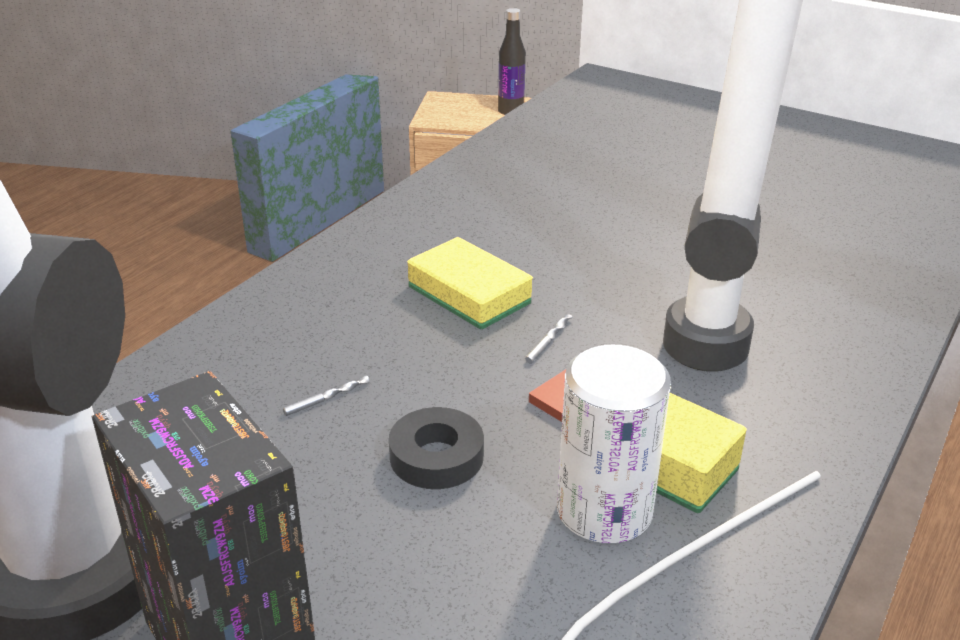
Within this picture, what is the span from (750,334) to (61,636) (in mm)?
552

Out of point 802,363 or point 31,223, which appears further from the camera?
point 31,223

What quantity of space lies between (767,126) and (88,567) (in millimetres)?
543

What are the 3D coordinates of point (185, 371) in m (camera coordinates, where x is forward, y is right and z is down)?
(0.847, -0.242, 0.042)

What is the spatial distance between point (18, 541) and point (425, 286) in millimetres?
431

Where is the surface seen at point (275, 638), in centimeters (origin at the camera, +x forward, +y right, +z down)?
(56.3, -11.1, 17.4)

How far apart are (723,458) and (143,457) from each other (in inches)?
15.33

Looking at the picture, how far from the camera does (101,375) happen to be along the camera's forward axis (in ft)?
1.881

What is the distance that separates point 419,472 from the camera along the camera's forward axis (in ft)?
2.385

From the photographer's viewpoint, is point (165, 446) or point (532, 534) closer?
point (165, 446)

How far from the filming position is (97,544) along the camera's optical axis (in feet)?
2.051

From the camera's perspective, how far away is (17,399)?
0.524 m

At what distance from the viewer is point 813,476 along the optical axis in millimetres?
739

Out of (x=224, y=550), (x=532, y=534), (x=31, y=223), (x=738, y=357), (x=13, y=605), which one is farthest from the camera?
(x=31, y=223)

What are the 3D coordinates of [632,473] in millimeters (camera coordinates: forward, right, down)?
(652, 96, 97)

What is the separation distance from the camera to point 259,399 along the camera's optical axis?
0.817 metres

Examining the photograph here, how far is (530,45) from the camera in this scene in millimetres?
2824

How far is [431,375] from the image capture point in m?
0.845

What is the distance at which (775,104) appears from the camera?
0.736 metres

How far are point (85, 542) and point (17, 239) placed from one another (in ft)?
0.666

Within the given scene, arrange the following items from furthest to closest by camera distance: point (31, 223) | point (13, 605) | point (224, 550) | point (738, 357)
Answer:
point (31, 223) > point (738, 357) > point (13, 605) > point (224, 550)

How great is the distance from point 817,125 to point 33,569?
3.354 feet

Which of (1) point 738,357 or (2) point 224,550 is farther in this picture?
(1) point 738,357
